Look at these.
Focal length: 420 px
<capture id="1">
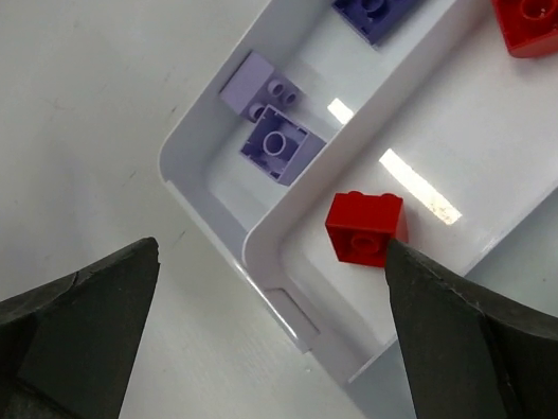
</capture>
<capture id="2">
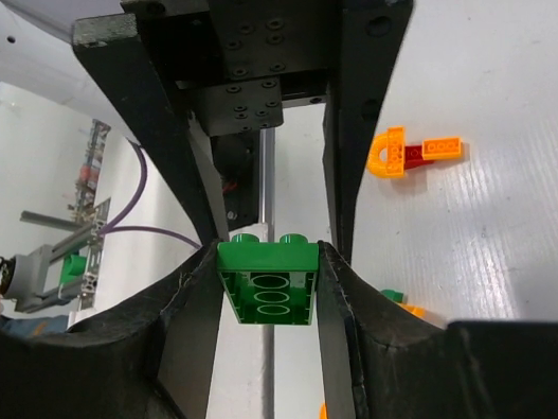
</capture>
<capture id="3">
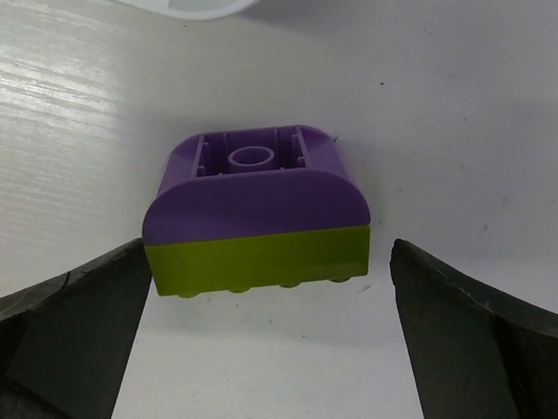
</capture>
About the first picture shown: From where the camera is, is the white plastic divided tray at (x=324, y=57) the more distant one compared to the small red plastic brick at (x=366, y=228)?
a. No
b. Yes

b. Yes

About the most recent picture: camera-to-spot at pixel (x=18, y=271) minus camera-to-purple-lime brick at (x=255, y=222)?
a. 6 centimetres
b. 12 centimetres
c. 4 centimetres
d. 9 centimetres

c. 4 centimetres

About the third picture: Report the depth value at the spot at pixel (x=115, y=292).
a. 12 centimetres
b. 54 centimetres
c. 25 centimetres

a. 12 centimetres

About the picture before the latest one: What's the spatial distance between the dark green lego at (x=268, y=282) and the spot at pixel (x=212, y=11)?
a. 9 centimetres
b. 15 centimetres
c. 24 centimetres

a. 9 centimetres

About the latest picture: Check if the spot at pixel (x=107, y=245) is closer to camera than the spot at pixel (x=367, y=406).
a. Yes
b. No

a. Yes

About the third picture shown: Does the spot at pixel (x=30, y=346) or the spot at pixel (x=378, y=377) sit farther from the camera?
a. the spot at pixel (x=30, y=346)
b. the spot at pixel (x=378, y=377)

b. the spot at pixel (x=378, y=377)

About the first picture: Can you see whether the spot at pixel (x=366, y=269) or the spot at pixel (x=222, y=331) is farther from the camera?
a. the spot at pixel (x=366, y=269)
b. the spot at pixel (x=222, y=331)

b. the spot at pixel (x=222, y=331)

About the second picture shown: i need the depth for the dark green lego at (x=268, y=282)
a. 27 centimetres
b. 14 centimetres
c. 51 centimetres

b. 14 centimetres

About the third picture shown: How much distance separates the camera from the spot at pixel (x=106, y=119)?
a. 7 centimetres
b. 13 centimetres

b. 13 centimetres

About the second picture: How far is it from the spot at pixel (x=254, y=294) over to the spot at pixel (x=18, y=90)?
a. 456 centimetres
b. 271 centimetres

b. 271 centimetres

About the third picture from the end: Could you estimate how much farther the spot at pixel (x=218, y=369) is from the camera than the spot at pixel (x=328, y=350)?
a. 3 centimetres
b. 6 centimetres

b. 6 centimetres

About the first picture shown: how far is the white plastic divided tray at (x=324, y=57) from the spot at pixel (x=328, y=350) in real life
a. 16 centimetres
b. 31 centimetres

a. 16 centimetres

